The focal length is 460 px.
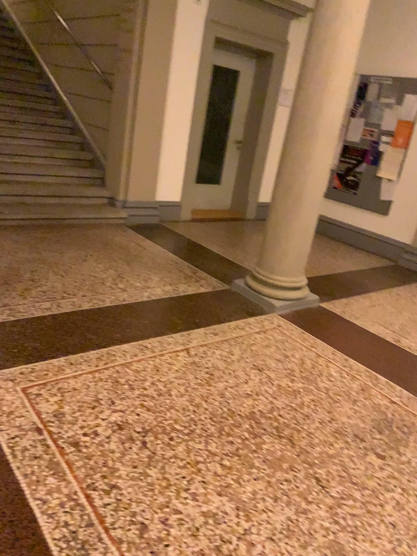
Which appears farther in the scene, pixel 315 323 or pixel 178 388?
pixel 315 323

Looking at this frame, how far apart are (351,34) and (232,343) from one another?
221 cm

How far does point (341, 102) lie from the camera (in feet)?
10.7

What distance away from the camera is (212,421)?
2201mm

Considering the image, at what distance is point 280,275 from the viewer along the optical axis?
369cm

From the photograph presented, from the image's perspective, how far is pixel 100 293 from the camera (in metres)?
3.37

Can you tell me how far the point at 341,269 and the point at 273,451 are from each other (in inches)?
126

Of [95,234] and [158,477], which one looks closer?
[158,477]

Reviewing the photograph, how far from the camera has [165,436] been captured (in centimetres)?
205

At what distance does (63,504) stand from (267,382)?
1308 mm

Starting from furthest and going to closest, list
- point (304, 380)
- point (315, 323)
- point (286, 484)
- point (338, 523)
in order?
point (315, 323)
point (304, 380)
point (286, 484)
point (338, 523)

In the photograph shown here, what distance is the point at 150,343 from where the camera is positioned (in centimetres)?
281

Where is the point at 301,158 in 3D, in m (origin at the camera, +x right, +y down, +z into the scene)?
(0.69, -0.83, 3.37)

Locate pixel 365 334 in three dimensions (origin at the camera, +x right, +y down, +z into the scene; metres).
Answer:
(1.18, 0.47, 3.48)

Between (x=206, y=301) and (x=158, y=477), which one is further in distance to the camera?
(x=206, y=301)

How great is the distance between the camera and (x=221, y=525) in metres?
1.65

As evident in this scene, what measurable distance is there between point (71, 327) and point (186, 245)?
7.26 feet

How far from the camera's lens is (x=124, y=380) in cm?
239

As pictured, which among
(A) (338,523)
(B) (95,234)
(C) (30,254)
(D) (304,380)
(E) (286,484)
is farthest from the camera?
(B) (95,234)

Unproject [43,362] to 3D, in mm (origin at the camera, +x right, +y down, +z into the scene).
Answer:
(-854, 472, 2408)

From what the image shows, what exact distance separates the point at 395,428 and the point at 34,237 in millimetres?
3461

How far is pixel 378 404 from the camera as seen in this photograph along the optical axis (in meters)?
2.59

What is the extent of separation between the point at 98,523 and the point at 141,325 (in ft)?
4.95
